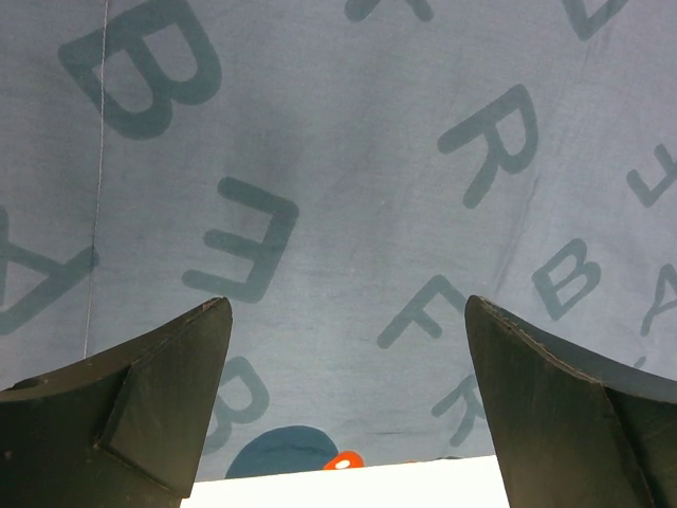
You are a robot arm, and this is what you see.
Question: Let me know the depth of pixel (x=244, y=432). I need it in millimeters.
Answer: Roughly 240 millimeters.

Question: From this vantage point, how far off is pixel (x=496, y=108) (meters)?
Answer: Close to 0.22 meters.

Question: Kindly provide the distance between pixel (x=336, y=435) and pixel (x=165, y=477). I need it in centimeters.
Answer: roughly 18 centimeters

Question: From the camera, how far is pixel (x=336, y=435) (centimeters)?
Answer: It's roughly 26 centimeters from the lens.

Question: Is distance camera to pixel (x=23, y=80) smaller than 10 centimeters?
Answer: No

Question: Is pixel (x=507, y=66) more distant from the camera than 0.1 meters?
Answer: Yes

